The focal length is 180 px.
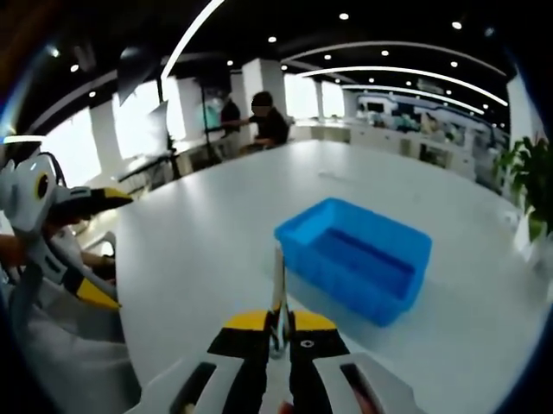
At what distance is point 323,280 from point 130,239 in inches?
16.08

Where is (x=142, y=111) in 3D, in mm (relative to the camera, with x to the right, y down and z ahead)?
(-2807, -2231, 2463)

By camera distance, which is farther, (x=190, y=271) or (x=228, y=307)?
(x=190, y=271)

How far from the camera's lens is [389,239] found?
218 mm

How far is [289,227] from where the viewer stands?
227 mm

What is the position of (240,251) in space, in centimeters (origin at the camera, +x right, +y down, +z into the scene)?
(-5.8, 4.7, 26.9)

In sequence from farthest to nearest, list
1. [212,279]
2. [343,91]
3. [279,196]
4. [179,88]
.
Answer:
1. [343,91]
2. [179,88]
3. [279,196]
4. [212,279]

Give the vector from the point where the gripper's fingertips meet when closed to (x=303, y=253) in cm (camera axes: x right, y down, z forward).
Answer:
(2.2, -2.7, 6.6)

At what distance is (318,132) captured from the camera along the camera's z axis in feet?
9.552

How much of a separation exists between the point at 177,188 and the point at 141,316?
0.495 meters

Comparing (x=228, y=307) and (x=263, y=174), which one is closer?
(x=228, y=307)

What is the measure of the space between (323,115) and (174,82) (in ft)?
13.912

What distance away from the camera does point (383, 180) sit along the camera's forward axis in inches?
18.53

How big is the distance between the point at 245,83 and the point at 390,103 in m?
3.658

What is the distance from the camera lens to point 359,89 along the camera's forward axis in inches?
162.16

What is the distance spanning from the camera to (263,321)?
83mm

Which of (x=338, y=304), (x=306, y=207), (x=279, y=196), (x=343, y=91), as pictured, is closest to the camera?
(x=338, y=304)

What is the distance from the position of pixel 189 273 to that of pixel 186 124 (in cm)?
440.8

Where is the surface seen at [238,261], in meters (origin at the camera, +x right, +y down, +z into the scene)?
(-0.057, 0.059, 0.250)

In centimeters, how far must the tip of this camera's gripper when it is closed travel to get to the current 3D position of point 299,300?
7.4

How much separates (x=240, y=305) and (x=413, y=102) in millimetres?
5832

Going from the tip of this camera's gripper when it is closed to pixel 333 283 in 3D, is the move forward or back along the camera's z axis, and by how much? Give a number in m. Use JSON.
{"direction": "forward", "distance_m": 0.052}

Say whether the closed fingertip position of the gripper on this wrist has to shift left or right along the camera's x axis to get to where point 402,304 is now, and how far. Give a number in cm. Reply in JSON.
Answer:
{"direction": "right", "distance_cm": 9.8}

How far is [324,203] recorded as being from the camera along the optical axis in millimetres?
266

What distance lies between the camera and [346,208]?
256mm

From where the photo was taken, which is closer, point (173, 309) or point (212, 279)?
point (173, 309)

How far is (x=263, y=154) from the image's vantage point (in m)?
0.823
